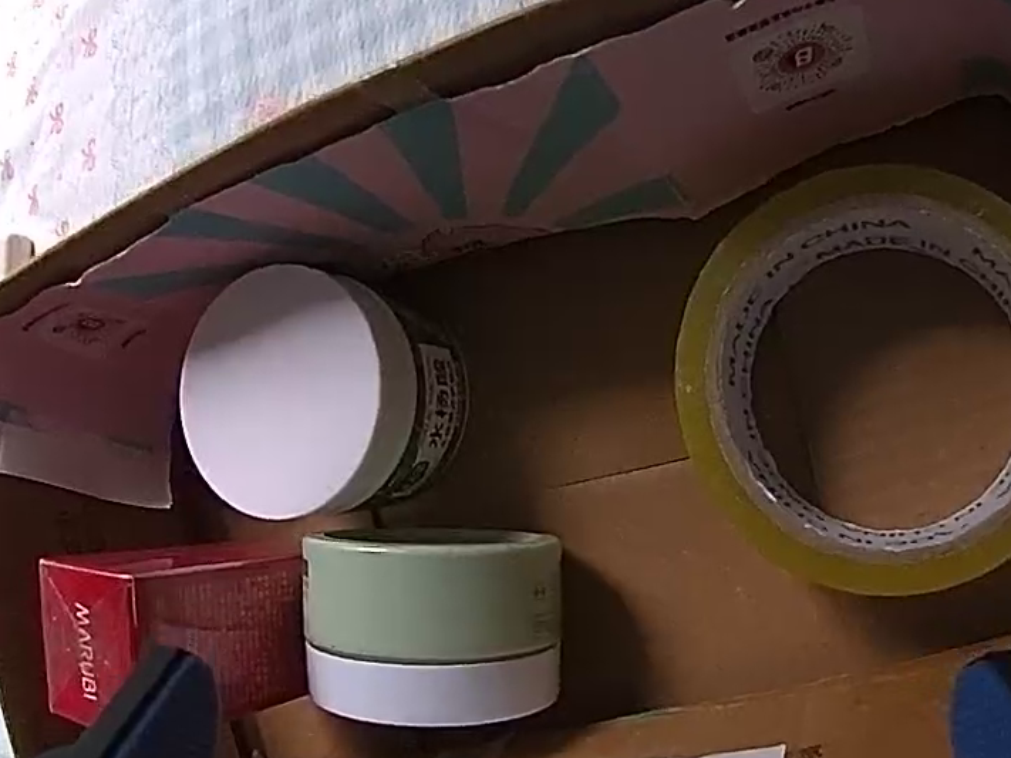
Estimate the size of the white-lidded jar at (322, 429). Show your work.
True span ≈ 6.3 cm
Edges: (322, 272), (322, 516)
Apparent span = 516 - 272 = 244 px
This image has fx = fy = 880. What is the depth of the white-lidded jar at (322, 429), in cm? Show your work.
Depth = focal length · true span / apparent span = 880 · 6.3 / 244 = 22.7 cm
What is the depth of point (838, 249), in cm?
20.4
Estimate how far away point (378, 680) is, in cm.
19.6
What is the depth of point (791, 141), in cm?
20.6
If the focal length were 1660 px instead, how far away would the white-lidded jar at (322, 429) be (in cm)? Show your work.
Depth = focal length · true span / apparent span = 1660 · 6.3 / 244 = 42.9 cm
